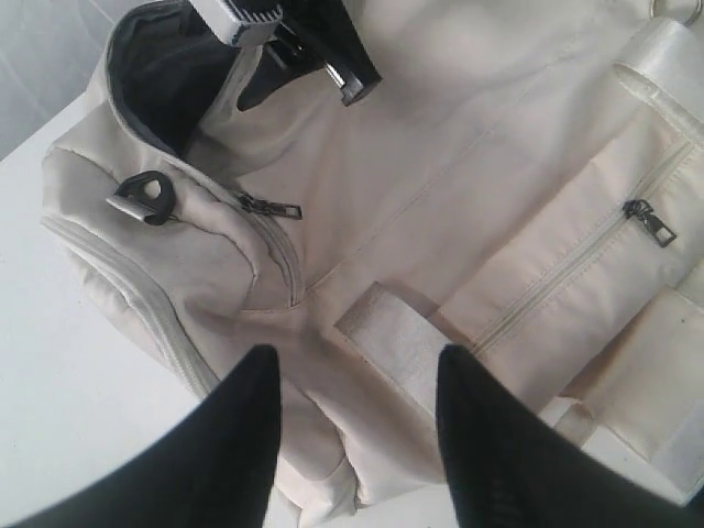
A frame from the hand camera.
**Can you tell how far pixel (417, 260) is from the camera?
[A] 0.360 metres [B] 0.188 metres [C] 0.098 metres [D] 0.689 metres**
A

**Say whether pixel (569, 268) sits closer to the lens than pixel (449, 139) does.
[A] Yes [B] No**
A

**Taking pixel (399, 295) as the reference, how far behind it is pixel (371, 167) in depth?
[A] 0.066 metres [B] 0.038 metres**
A

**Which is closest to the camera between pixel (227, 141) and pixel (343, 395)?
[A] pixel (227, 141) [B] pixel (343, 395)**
B

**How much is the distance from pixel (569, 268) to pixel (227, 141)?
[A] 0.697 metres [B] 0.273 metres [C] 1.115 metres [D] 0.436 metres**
B

